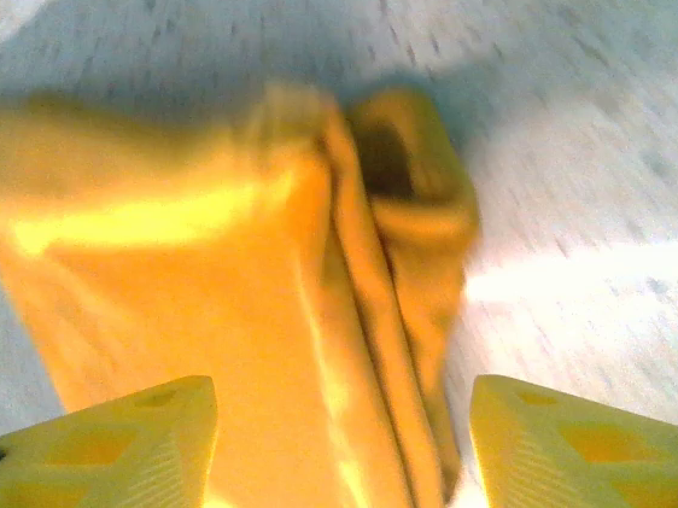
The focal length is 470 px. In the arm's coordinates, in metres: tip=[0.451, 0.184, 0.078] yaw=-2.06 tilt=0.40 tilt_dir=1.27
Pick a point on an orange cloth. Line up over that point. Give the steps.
Orange cloth: pixel (274, 254)
Going straight down, the gripper lands at: (405, 271)
Offset right in the picture: about -0.036 m
Offset up in the picture: about 0.001 m
Picture right, in the arm's axes = (cos(yaw), sin(yaw)) = (cos(-2.06), sin(-2.06)) = (-0.470, -0.883)
Picture up, in the arm's axes = (-sin(yaw), cos(yaw)) = (0.883, -0.470)
Move = offset right * picture right + offset up * picture up = -0.036 * (-0.470, -0.883) + 0.001 * (0.883, -0.470) = (0.018, 0.031) m
Target = tip + move = (0.451, 0.184) + (0.018, 0.031) = (0.469, 0.215) m
Distance to move = sqrt(0.018^2 + 0.031^2) = 0.036 m
Lined up to begin with (within 0.02 m)? 0.036 >= 0.02, so no
